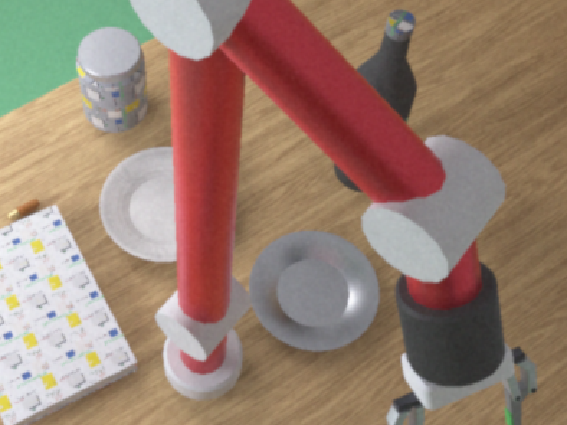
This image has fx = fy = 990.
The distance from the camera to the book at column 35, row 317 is 115.1 centimetres.
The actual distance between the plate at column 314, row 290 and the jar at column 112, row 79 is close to 35.8 centimetres.
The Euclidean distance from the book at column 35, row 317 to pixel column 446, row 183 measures 64.5 centimetres.
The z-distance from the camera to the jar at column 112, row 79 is 120.8 centimetres.
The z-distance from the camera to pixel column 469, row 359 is 72.8 centimetres.
